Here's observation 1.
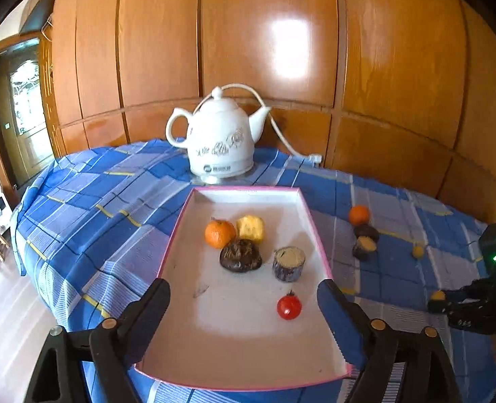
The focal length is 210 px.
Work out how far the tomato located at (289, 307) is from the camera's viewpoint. Roughly 7.1 inches
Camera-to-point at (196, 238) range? Roughly 11.5 inches
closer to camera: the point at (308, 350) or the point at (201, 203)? The point at (308, 350)
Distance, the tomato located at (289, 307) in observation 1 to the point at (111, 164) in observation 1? Roughly 27.1 inches
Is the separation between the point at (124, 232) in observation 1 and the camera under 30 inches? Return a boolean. True
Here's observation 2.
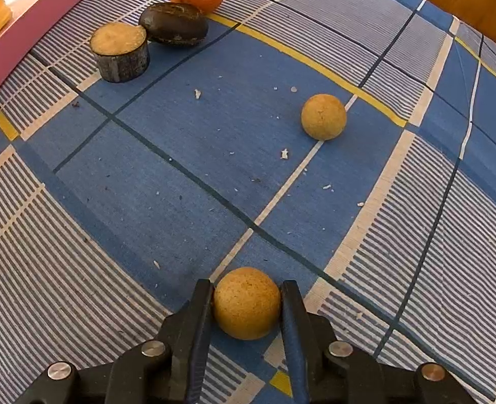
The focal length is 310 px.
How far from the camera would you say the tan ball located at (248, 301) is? Roughly 4.2 inches
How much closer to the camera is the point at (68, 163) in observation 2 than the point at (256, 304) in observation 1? 2.6 inches
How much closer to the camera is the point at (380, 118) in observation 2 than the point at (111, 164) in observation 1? 16.4 inches
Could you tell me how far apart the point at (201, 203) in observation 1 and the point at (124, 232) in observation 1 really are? Roughly 5.7 inches
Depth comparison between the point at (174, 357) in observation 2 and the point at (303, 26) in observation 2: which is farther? The point at (303, 26) in observation 2
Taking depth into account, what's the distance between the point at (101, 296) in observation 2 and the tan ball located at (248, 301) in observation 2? Roughly 2.5 inches
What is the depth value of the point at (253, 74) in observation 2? Roughly 6.9 inches
